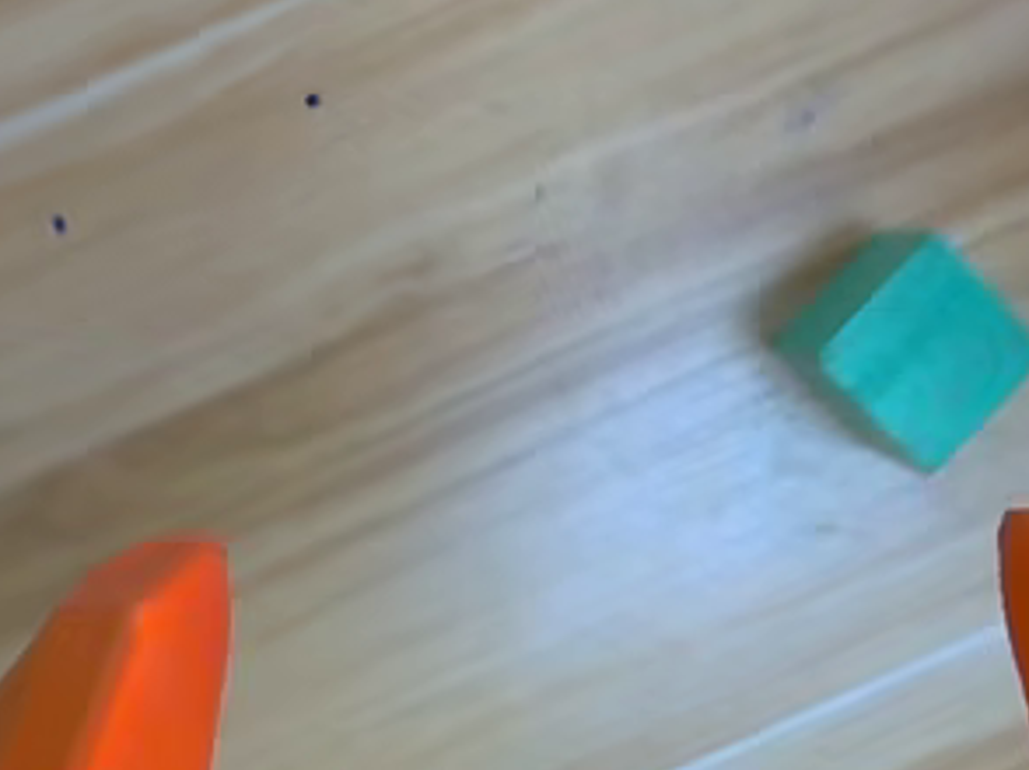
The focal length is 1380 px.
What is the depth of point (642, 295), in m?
0.345
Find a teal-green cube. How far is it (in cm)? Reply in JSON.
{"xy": [904, 344], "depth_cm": 31.2}
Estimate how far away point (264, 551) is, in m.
0.347
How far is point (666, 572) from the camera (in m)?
0.358
